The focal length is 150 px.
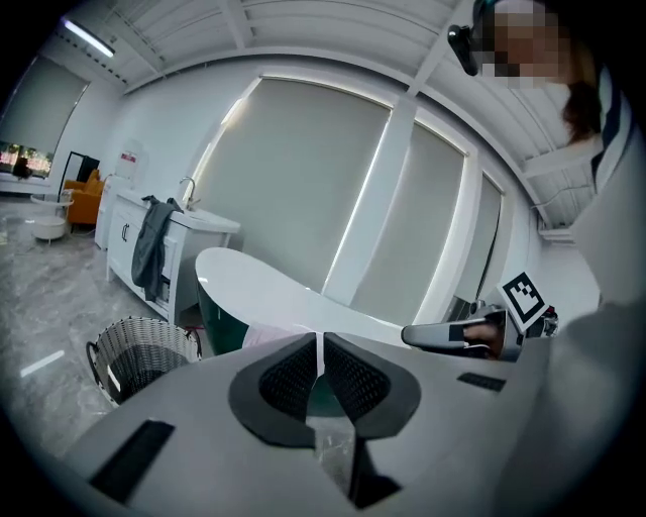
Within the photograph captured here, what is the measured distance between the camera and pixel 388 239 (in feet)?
3.962

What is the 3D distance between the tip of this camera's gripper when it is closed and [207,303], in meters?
0.490

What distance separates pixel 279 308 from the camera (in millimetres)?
1021

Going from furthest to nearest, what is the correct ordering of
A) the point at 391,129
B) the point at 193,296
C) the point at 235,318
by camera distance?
1. the point at 391,129
2. the point at 193,296
3. the point at 235,318

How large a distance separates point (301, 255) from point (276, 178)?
70.3 cm

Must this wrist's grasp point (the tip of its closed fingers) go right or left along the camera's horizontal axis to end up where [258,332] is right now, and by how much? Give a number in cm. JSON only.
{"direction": "left", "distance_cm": 18.5}

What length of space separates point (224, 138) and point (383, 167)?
5.017ft

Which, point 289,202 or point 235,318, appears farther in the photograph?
point 289,202

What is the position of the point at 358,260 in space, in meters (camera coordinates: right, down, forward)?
(0.298, 0.008, 1.122)

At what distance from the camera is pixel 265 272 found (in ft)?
3.369

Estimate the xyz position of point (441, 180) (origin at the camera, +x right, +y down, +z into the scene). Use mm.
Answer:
(1207, -778, 1166)

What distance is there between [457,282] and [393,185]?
1.005 meters

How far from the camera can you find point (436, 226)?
3.963 ft

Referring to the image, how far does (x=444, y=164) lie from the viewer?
1148 mm

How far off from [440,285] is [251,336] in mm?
1501

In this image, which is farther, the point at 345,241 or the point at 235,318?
the point at 345,241

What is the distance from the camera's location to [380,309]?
126.6 centimetres

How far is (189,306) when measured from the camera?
79.9 cm

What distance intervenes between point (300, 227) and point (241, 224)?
513 millimetres

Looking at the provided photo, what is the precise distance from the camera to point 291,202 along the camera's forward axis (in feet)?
3.961

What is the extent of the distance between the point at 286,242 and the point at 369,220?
0.688 meters

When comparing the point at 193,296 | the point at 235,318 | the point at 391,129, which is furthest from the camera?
the point at 391,129

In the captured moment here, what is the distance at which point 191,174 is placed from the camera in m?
1.070

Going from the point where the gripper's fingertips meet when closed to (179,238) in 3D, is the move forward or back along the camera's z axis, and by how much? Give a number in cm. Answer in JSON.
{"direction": "forward", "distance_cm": 49.6}

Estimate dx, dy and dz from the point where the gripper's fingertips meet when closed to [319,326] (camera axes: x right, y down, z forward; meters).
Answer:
(-0.005, 0.444, 0.953)

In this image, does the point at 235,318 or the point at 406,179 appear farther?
the point at 406,179

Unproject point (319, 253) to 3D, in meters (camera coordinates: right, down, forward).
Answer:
(0.003, -0.041, 1.247)
